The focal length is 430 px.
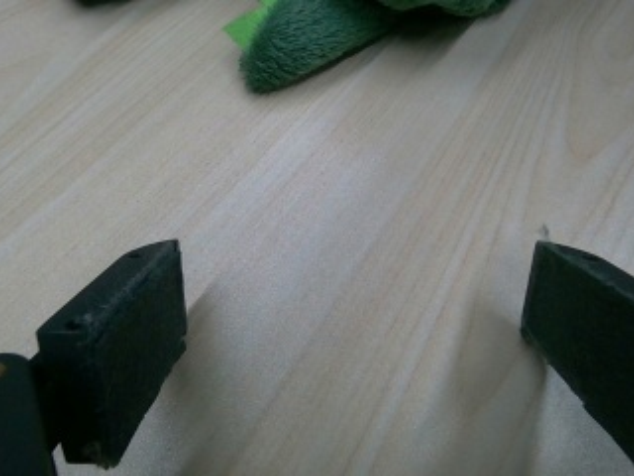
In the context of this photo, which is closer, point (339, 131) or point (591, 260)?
point (591, 260)

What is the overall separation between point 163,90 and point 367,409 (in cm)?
11.5

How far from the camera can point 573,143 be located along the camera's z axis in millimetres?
130

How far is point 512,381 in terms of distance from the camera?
0.321 feet

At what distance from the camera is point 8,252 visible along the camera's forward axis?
0.113 metres

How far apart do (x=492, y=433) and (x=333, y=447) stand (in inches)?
1.36

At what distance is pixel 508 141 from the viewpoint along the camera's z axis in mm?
130

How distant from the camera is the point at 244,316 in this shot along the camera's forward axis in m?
0.105

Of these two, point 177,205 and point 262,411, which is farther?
point 177,205

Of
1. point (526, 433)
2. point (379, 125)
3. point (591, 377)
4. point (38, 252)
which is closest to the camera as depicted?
point (591, 377)

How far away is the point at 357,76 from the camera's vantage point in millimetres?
143

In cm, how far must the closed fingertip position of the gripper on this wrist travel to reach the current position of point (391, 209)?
2.0

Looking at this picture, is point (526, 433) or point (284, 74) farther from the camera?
point (284, 74)

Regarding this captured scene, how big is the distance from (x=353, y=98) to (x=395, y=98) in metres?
0.013

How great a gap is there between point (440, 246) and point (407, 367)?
1.31 inches

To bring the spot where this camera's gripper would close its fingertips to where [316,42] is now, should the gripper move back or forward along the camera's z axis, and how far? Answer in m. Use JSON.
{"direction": "forward", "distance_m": 0.019}

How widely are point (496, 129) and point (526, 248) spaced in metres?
0.041

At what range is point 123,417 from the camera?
0.064 m

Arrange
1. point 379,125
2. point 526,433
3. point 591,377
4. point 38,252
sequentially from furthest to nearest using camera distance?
point 379,125
point 38,252
point 526,433
point 591,377

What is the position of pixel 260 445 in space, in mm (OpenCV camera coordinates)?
(-12, 44, 92)

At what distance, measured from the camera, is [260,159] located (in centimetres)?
12.7

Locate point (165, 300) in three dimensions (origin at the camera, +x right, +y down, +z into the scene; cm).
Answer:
(-2.9, 1.2, 8.1)

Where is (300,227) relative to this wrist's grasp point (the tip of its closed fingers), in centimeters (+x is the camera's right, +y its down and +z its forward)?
(-1.4, -1.0, 0.3)

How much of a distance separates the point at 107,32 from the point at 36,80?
3.0 cm

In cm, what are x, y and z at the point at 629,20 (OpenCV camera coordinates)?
(11.5, -8.0, 15.7)

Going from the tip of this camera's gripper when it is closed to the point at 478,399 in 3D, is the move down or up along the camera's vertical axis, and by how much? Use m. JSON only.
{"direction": "down", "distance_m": 0.029}

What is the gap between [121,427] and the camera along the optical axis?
0.207 ft
